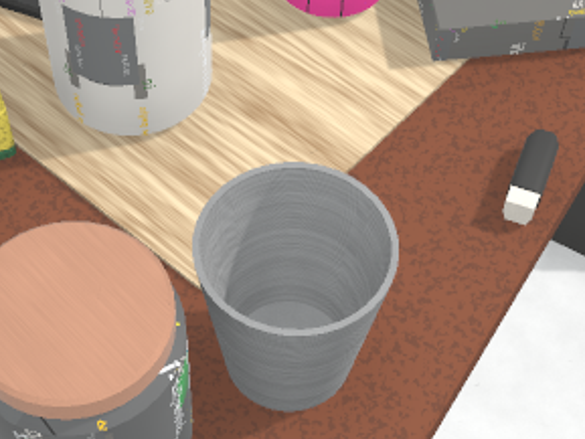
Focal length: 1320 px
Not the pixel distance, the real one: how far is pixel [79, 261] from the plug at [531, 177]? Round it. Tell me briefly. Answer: Somewhere around 10 in.
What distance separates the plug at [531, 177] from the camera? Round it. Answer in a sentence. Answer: I'd estimate 26 in.
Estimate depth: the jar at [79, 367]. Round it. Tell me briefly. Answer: Approximately 19 in.
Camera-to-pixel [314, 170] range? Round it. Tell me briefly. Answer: Maybe 22 in.
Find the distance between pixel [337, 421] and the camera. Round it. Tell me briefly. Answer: Close to 23 in.
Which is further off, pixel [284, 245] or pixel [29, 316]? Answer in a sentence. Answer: I'd go with pixel [284, 245].
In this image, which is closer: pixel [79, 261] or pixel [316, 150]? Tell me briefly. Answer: Pixel [79, 261].
